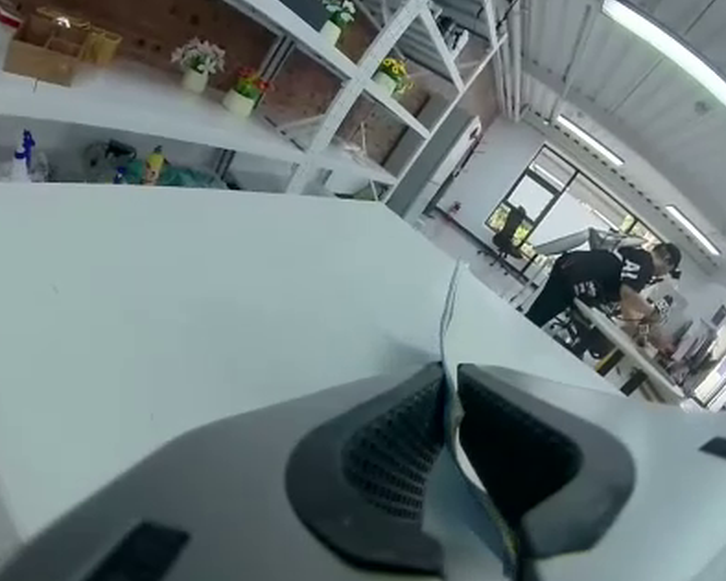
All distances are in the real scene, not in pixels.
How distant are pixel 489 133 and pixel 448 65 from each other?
3.677 m

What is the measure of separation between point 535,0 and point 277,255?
11.056 feet

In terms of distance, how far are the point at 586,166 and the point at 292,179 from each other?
4.871 metres

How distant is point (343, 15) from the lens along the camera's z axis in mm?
730

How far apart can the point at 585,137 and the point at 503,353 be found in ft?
13.768

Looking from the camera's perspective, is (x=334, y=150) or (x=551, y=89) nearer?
(x=334, y=150)

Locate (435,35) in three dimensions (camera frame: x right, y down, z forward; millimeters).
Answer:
(281, -1243, 983)

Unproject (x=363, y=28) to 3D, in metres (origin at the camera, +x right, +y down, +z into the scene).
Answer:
(-0.110, -1.665, 1.351)

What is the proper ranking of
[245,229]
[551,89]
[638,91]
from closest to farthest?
[245,229] → [638,91] → [551,89]

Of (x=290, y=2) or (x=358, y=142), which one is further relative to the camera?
(x=358, y=142)

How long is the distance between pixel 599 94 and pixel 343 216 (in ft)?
12.792

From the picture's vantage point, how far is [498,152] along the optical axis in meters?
4.099

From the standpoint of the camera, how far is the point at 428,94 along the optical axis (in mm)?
2418

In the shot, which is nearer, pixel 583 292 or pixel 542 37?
pixel 583 292

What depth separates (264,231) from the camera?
0.292 meters

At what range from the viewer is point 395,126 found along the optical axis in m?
2.500

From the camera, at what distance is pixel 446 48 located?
110.8 cm

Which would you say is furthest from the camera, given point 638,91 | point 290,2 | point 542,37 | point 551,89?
point 551,89

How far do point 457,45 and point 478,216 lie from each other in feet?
12.182

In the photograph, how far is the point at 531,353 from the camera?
396 mm

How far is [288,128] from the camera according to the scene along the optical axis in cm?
118.8

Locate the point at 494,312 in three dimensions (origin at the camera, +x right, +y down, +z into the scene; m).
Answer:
(0.228, 0.046, 0.457)

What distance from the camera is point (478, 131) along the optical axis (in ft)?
8.413
